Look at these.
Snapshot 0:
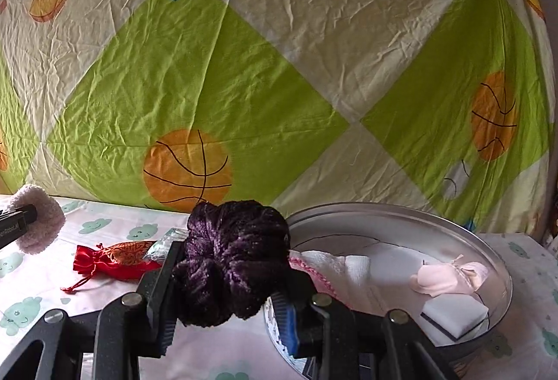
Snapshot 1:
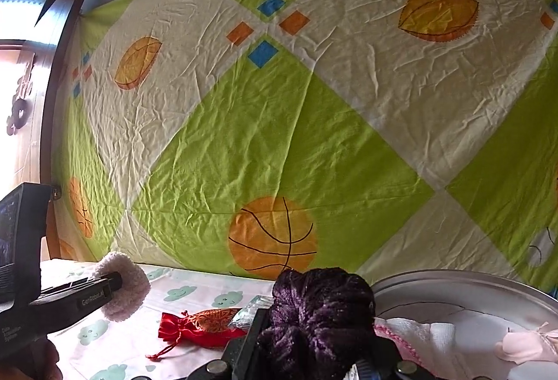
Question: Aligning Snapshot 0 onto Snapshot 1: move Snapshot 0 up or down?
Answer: Down.

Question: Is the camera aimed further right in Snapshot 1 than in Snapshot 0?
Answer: No.

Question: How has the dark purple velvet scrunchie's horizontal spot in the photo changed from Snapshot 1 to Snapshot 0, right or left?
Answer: Left.

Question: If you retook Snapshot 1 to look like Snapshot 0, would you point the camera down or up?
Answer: Down.

